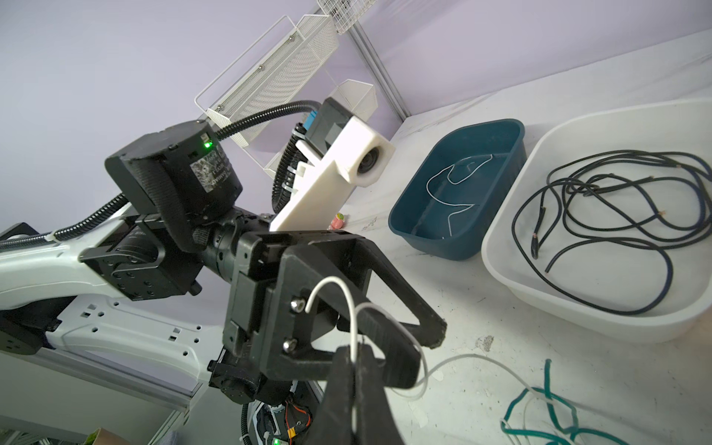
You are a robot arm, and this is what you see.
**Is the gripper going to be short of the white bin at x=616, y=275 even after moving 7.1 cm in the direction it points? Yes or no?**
Yes.

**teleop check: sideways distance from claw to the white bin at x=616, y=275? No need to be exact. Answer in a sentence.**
The lateral move that lines the hand up with the white bin at x=616, y=275 is 27 cm right.

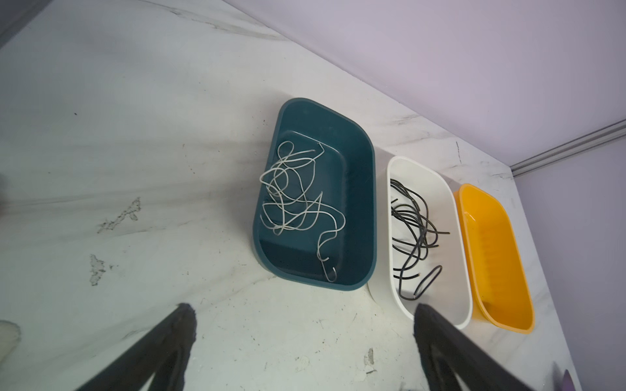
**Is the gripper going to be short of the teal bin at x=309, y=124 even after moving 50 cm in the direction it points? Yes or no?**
No.

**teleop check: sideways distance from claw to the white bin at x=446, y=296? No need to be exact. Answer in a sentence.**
The lateral move that lines the hand up with the white bin at x=446, y=296 is 23 cm right.

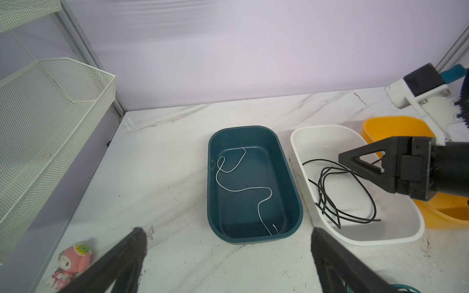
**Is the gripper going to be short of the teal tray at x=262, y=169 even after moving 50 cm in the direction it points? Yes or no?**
No.

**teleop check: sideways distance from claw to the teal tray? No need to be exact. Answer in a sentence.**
The lateral move that lines the hand up with the teal tray is 8 cm right.

